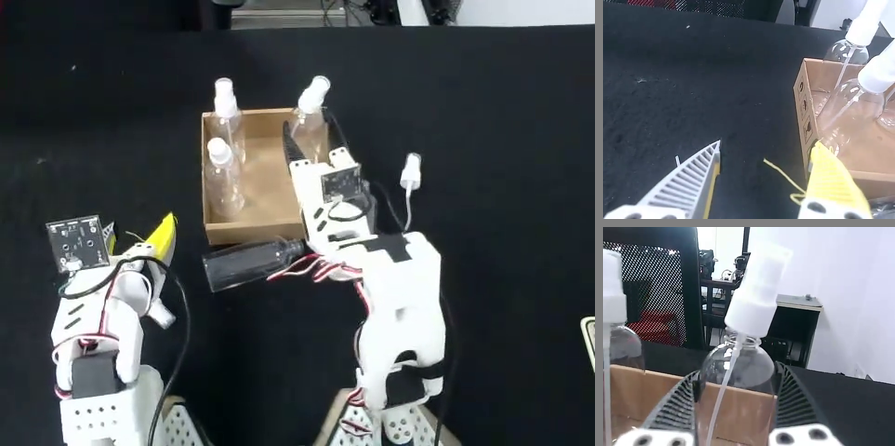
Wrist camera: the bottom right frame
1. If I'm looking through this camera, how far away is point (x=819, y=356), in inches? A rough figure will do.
70 in.
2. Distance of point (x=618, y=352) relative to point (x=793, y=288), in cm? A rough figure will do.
186 cm.
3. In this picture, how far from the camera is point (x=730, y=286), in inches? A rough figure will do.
52 in.
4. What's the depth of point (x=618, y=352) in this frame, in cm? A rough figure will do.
14 cm.
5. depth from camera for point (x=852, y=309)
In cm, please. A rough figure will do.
157 cm.
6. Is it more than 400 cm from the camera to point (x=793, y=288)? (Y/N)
N.
